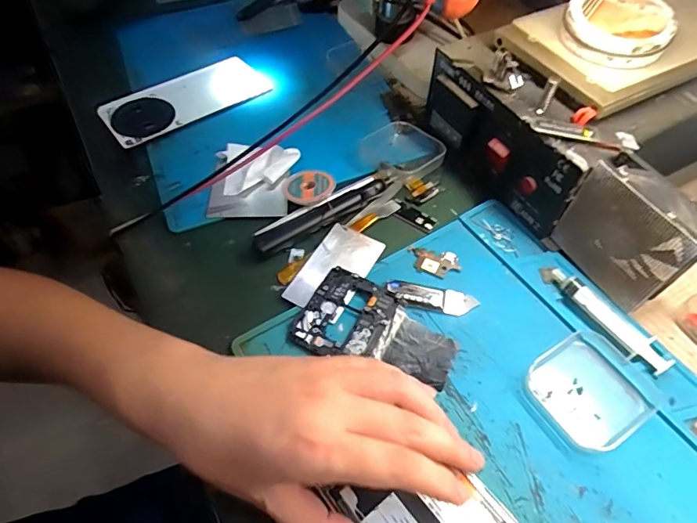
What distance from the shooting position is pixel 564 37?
33.8cm

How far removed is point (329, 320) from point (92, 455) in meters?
1.078

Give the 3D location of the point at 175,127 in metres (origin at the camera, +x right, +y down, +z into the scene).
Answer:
(-0.167, -0.130, 0.443)

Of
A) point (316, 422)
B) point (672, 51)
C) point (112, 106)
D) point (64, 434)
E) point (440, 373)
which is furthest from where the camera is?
point (64, 434)

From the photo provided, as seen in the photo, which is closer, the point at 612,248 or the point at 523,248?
the point at 612,248

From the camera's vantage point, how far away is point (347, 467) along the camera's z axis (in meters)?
0.215

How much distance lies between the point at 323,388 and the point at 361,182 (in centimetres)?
20.7

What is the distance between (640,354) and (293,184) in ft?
0.927

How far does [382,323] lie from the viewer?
1.047ft

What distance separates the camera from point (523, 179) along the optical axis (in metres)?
0.343

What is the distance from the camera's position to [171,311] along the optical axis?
347 mm

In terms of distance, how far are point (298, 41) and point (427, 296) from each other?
41.4 cm

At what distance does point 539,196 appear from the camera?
13.32 inches

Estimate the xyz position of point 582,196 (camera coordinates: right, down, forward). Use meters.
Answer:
(0.163, -0.045, 0.319)

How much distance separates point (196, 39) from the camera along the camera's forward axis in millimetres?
602

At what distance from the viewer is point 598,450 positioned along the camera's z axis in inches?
10.86

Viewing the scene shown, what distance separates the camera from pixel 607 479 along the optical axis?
267 mm

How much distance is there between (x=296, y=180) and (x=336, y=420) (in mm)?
223

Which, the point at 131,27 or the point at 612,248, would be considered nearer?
the point at 612,248

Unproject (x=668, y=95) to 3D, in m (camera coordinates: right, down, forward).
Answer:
(0.236, -0.122, 0.337)

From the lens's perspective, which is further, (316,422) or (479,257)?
(479,257)

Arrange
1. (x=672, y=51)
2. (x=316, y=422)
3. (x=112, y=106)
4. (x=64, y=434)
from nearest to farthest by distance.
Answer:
(x=316, y=422), (x=672, y=51), (x=112, y=106), (x=64, y=434)

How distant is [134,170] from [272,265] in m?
0.179
